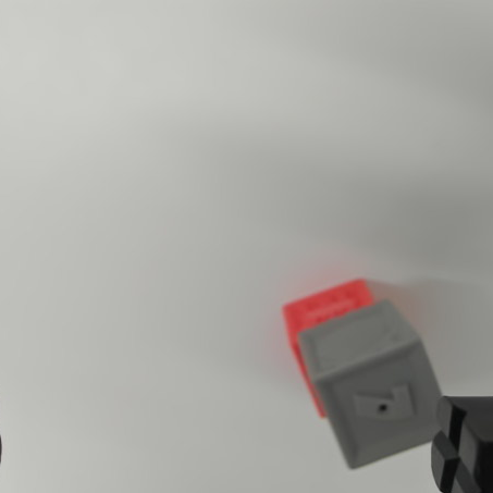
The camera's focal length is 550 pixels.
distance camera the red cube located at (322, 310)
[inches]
Roughly 13.2 inches.
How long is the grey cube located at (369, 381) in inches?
2.9 inches end to end.
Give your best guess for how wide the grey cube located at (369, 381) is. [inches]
Looks like 2.1 inches.
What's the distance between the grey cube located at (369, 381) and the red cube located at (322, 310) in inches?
My estimate is 3.2 inches.
